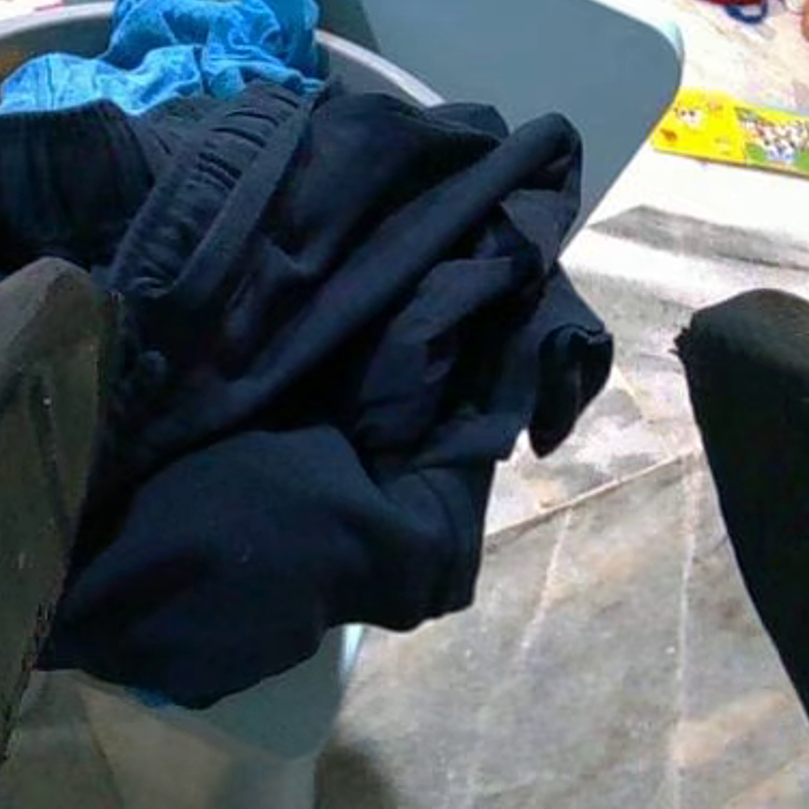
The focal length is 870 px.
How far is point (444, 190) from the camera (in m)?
0.319
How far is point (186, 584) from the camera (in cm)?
24.8
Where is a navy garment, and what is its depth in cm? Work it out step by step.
Pixel: (358, 315)
Edge pixels: (128, 123), (184, 701)
Size in pixels = √((184 - 128)² + (701 - 123)²) = 581 px
Real size ≈ 17.7 cm
Depth = focal length × real size / size in pixels = 870 × 17.7 / 581 = 26.5 cm
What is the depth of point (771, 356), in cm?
8.3
